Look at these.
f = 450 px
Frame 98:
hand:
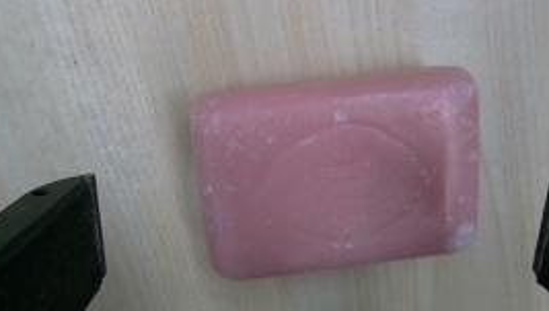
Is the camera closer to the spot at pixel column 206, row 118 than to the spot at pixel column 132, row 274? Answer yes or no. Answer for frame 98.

Yes

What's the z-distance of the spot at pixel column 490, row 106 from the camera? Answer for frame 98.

14.3 centimeters

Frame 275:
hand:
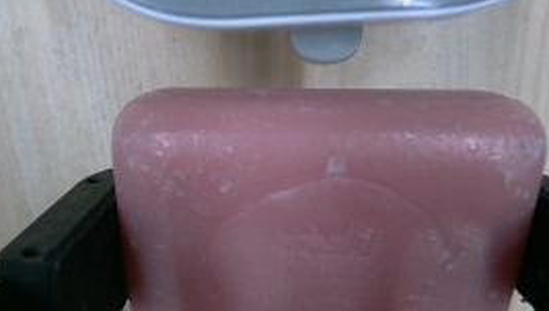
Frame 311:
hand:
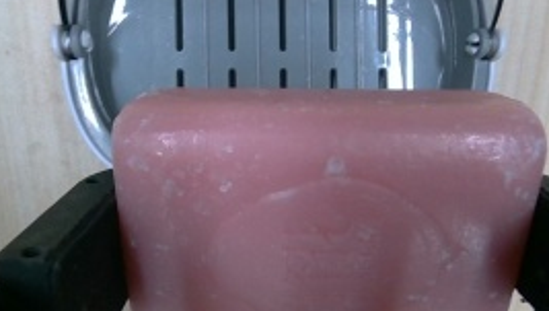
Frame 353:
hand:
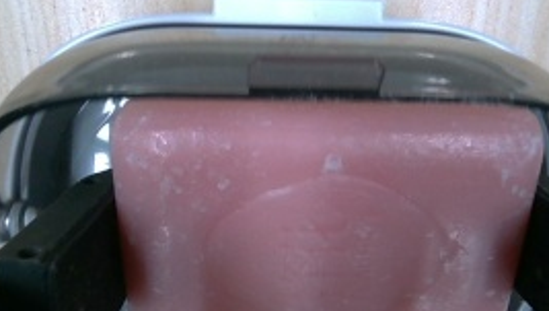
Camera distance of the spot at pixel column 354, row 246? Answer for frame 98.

12.0 centimeters

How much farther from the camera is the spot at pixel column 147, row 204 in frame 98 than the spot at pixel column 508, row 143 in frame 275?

7.5 centimeters

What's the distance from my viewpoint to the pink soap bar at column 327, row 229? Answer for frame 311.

7.2 centimeters

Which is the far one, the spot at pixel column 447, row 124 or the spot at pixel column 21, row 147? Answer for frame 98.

The spot at pixel column 21, row 147

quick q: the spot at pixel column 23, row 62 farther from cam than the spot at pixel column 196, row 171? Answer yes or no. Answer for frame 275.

Yes

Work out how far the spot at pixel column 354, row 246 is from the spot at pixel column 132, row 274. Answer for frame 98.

7.8 centimeters

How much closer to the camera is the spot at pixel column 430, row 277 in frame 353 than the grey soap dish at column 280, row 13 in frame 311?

6.9 centimeters

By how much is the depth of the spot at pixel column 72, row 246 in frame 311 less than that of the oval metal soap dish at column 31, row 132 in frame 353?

2.4 centimeters

